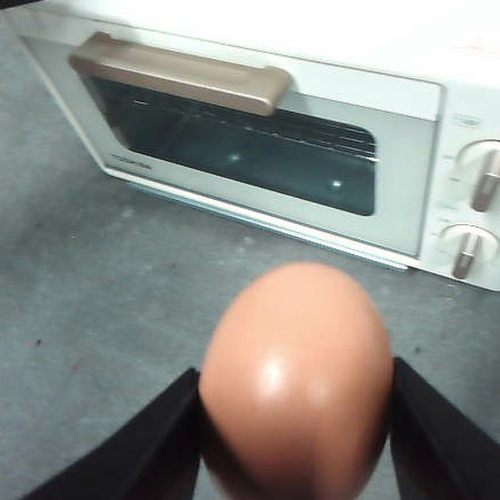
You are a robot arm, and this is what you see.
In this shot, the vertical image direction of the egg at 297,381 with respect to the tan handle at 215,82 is down.
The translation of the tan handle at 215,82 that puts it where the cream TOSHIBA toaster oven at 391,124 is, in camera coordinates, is 4in right, 1in down and 0in forward.
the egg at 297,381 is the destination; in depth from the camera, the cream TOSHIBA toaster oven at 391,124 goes closer
